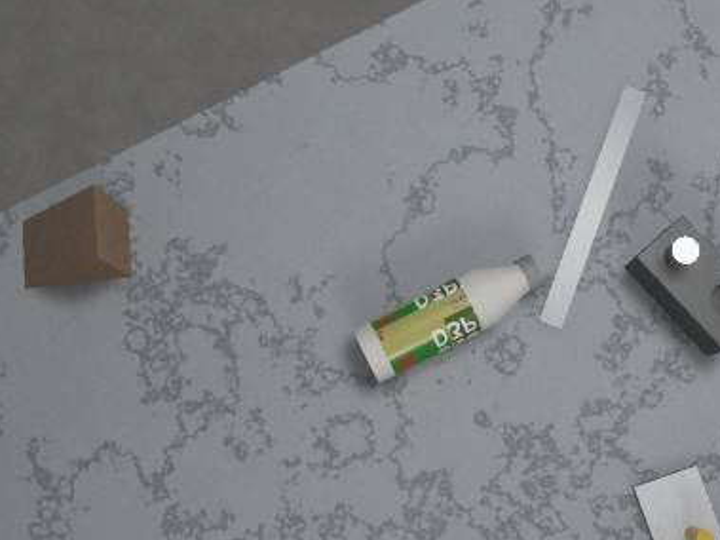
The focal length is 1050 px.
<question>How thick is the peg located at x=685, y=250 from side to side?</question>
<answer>roughly 2.1 cm</answer>
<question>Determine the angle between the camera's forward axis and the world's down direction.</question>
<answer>roughly 9 deg</answer>
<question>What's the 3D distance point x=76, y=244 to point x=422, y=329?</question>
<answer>roughly 28.2 cm</answer>
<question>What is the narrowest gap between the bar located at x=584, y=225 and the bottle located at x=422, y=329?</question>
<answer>roughly 1.4 cm</answer>
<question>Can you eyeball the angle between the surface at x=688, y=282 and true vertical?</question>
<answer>roughly 90 deg</answer>
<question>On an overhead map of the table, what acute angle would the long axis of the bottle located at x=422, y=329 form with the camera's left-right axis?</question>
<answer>roughly 26 deg</answer>
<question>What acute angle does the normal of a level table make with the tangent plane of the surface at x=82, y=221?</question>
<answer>roughly 43 deg</answer>
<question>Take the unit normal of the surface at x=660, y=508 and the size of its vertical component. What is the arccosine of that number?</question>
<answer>roughly 0 deg</answer>
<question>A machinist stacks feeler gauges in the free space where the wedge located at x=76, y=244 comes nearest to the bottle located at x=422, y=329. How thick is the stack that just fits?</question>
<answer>roughly 19.7 cm</answer>
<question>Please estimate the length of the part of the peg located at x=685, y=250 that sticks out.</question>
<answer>roughly 2.8 cm</answer>
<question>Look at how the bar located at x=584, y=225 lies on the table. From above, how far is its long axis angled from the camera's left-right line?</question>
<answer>roughly 68 deg</answer>
